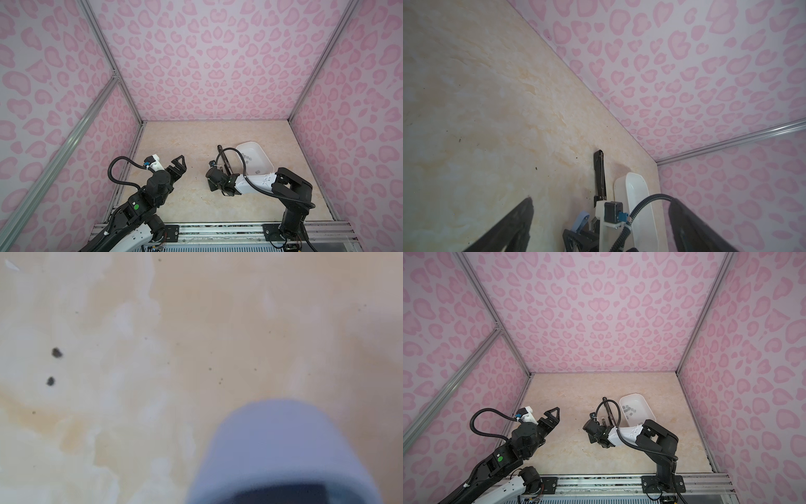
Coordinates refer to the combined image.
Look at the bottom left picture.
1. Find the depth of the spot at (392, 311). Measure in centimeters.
Maybe 10.4 centimeters.
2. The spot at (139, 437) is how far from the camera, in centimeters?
Maybe 12.8 centimeters.
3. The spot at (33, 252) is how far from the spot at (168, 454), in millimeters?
Looks like 91 millimeters.
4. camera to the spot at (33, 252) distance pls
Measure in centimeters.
Looks like 14.9 centimeters.
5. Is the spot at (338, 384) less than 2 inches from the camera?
no
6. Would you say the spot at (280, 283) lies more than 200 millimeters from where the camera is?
no
